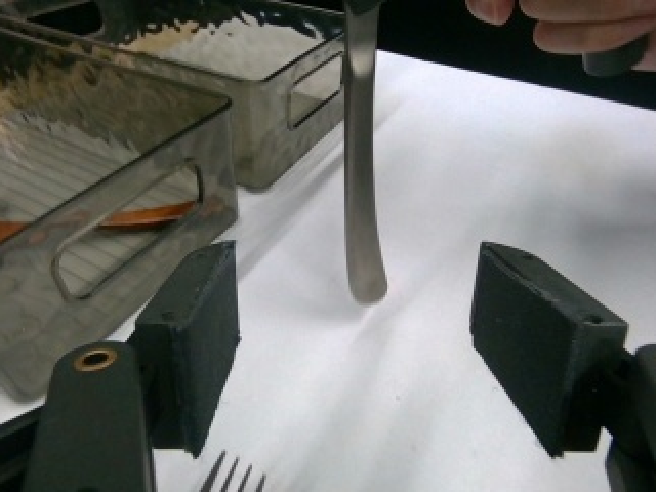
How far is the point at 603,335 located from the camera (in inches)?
2.63

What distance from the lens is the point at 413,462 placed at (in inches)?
6.94

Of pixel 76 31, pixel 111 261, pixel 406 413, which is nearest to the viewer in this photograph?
pixel 406 413

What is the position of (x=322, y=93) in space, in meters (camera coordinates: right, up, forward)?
(-0.004, 0.120, 0.349)

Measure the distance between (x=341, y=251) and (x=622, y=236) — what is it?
0.182 metres

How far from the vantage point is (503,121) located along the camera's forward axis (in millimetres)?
392

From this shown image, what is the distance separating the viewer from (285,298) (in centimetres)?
23.4

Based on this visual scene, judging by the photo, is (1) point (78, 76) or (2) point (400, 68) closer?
(1) point (78, 76)

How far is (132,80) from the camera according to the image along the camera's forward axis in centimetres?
25.6

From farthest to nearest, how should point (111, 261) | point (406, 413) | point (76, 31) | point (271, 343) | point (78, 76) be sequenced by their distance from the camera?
point (76, 31), point (78, 76), point (111, 261), point (271, 343), point (406, 413)

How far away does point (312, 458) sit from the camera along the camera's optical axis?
17.5 cm

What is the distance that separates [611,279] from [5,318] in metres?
0.297

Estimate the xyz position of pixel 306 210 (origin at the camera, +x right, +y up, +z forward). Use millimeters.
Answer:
(-14, 23, 291)

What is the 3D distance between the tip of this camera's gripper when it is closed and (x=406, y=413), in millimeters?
104

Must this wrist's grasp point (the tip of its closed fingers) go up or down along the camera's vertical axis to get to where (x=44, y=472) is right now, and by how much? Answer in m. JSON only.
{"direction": "down", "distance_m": 0.016}

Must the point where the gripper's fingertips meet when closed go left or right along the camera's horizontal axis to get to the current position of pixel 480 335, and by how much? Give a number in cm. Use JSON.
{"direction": "right", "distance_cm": 2.6}

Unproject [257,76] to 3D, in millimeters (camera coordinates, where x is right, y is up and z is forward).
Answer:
(-67, 160, 417)

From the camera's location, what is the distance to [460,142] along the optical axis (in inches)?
14.24

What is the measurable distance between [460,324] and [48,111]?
12.60 inches

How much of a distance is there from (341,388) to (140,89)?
202 millimetres

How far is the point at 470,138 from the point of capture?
36.8 cm

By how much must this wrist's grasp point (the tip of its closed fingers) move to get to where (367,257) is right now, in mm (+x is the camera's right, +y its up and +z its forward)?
(11, 3, 87)

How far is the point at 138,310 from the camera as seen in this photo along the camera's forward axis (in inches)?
8.64

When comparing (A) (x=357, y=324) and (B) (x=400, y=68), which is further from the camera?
(B) (x=400, y=68)

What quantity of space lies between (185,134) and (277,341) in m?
0.106

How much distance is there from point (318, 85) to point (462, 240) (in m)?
0.165

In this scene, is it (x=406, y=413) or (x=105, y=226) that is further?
(x=105, y=226)
